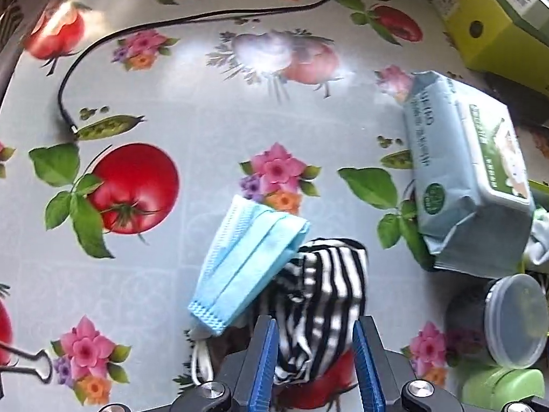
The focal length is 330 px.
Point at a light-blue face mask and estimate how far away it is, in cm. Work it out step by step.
Position in the image: (255, 241)
Edge pixels: (212, 333), (273, 209)
Size in the image = √((273 − 212)² + (333 − 209)²) = 138 px
Real size ≈ 8.1 cm
Depth = focal length × real size ÷ size in the image = 330 × 8.1 ÷ 138 = 19.4 cm
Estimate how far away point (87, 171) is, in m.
0.195
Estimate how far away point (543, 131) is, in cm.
38.4
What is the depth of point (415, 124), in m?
0.264
